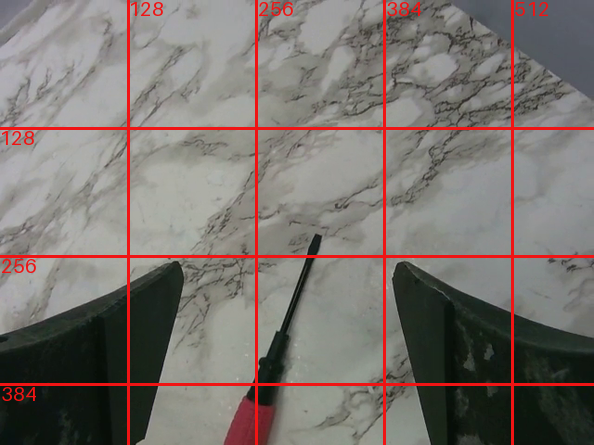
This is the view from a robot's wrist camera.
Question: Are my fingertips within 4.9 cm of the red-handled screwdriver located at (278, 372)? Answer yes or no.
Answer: No.

